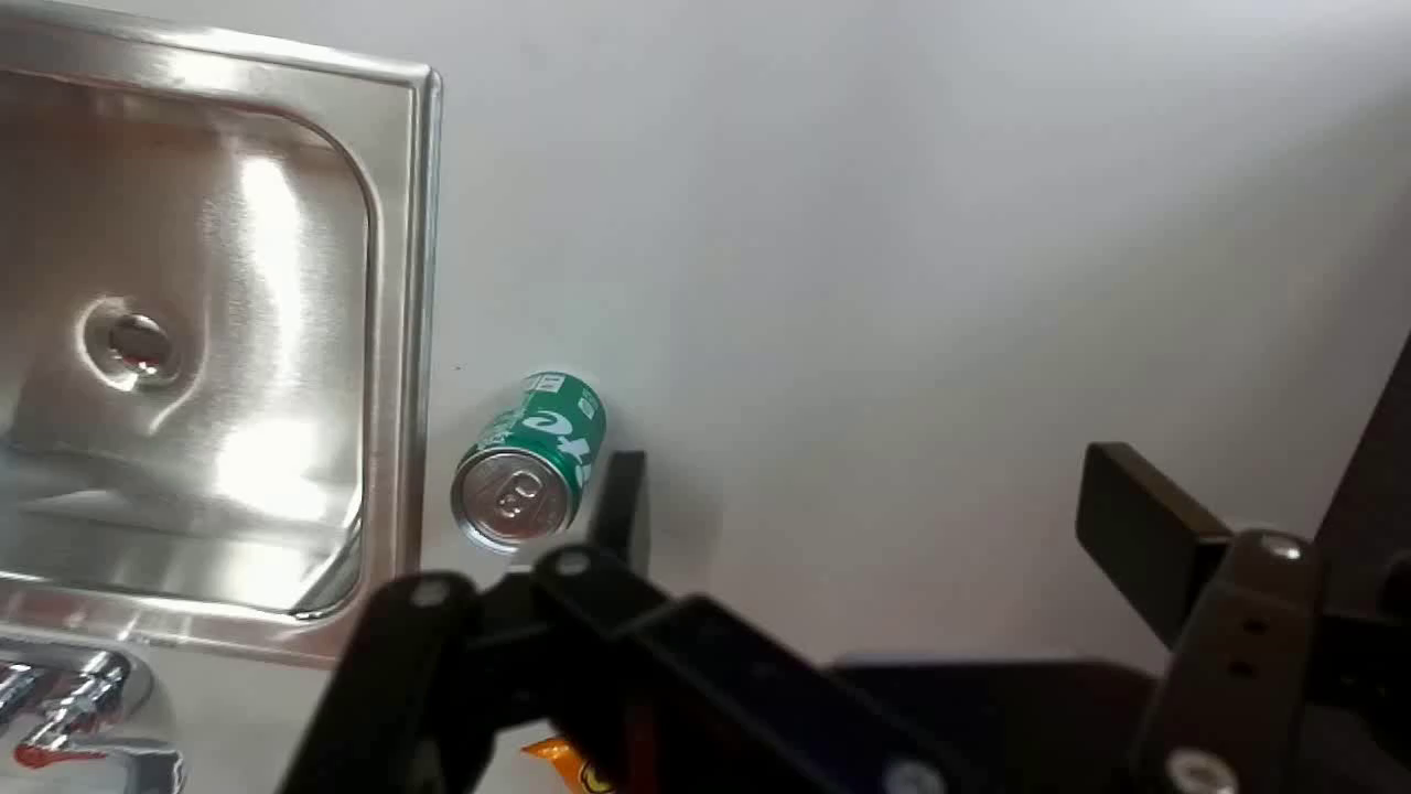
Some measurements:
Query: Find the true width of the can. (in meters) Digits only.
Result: 0.054
